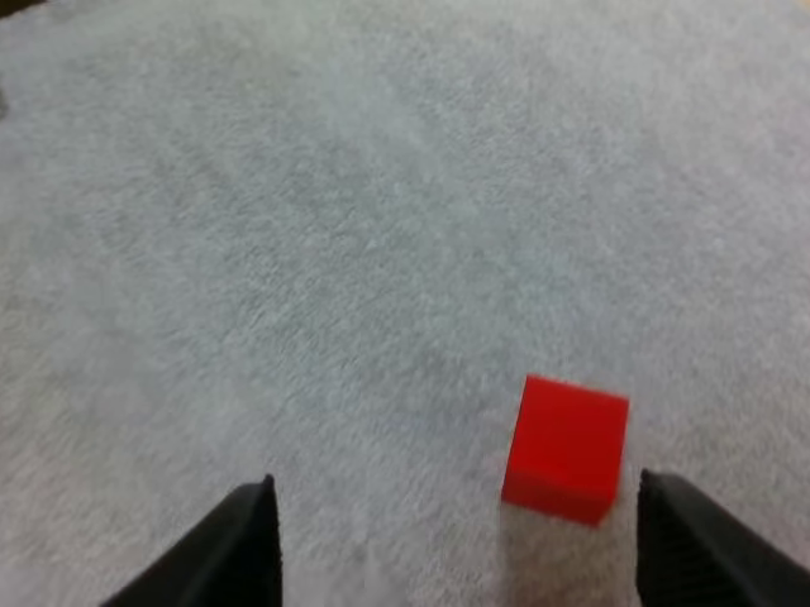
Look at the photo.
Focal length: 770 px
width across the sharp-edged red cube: 3.9cm
